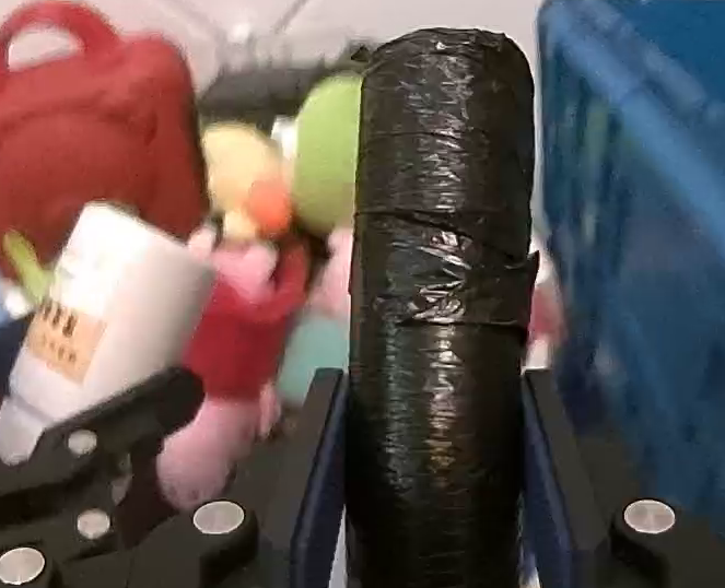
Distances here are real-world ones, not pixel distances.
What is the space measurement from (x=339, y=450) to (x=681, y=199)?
20.2 centimetres

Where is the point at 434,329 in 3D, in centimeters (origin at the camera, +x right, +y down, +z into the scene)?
(1.2, 0.6, 10.9)

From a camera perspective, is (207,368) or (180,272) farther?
(207,368)

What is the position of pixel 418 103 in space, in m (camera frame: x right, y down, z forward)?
(0.010, -0.034, 0.117)

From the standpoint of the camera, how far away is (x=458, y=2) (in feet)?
2.527

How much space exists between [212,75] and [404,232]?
28.21 inches

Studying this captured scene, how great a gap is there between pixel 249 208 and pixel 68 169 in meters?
0.206

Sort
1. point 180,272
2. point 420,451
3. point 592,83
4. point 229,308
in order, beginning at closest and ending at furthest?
1. point 420,451
2. point 180,272
3. point 592,83
4. point 229,308

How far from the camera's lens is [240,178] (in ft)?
1.828

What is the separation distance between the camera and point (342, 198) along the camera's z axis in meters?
0.531

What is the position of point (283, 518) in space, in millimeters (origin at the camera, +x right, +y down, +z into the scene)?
(-11, 30, 86)

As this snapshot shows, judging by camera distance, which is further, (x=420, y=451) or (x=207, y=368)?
(x=207, y=368)

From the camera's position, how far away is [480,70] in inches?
4.62

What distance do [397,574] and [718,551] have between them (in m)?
0.053

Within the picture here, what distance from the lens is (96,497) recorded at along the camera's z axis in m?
0.135

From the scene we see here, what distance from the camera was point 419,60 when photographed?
0.387 ft

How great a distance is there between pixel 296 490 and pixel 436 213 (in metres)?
0.051

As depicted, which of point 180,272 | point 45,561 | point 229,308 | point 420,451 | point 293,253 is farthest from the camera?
point 293,253

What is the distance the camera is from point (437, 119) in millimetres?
115

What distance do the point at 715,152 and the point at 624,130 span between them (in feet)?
0.210

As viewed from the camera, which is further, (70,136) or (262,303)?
(70,136)

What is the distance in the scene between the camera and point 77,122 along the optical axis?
594mm

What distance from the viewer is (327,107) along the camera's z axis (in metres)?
0.530
